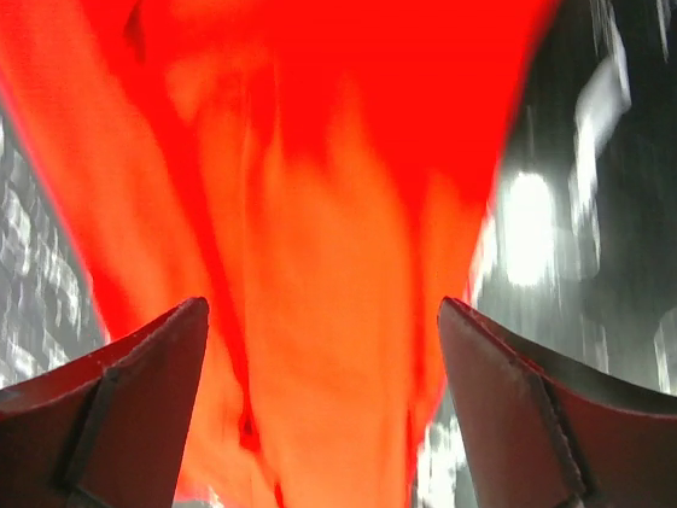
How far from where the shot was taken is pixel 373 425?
0.284 metres

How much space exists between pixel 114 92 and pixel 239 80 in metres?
0.072

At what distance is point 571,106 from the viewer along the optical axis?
157 mm

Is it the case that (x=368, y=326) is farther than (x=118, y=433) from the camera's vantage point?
Yes

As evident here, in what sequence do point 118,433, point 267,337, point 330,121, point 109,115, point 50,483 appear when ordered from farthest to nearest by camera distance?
point 267,337
point 109,115
point 330,121
point 118,433
point 50,483

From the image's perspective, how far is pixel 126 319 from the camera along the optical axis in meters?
0.325

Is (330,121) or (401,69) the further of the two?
(330,121)

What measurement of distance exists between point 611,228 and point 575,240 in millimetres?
13

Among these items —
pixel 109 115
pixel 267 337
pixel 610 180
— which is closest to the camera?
pixel 610 180

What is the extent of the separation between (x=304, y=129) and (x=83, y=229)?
175 millimetres

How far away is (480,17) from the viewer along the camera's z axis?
15.1 cm

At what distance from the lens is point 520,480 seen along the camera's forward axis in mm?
89

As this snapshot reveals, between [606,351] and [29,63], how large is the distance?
0.305 meters

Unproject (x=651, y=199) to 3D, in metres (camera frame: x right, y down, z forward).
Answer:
(0.108, -0.019, 0.163)

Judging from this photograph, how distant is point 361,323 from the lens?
0.801 ft

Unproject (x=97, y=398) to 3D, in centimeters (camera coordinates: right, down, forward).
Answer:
(-4.0, 2.4, 7.7)

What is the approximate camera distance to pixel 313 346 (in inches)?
10.54

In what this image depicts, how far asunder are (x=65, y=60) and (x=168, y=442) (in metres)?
0.199

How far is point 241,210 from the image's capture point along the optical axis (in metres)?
0.233

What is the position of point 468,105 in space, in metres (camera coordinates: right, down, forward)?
(0.046, -0.053, 0.168)

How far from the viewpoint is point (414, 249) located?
20.8 cm

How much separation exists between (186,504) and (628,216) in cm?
47.6

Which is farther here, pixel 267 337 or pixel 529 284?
pixel 267 337
